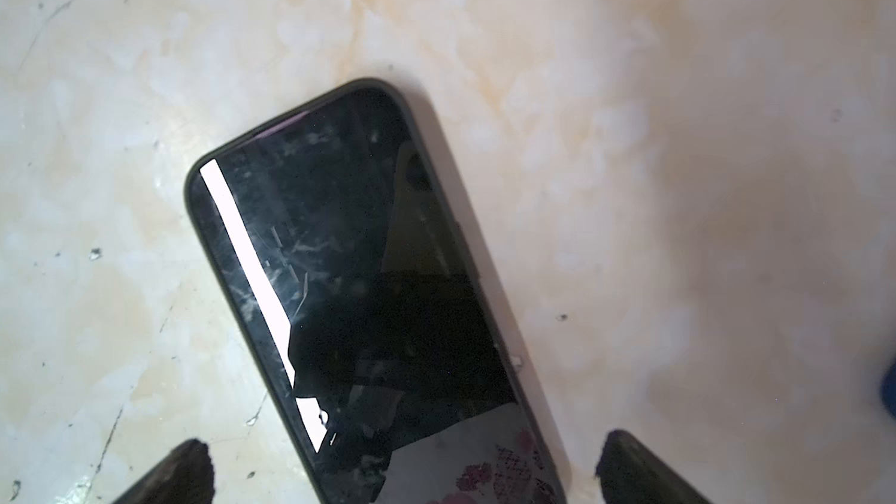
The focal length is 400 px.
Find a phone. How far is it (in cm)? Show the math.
Location: (318, 208)
Opposite edges: (268, 389), (483, 299)
Size in pixels = √((483 − 268)² + (389 − 299)²) = 233 px
Physical size ≈ 7.3 cm
Depth = focal length × physical size ÷ size in pixels = 400 × 7.3 ÷ 233 = 12.5 cm
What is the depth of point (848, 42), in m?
0.120
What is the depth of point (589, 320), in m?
0.132
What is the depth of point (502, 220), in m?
0.130
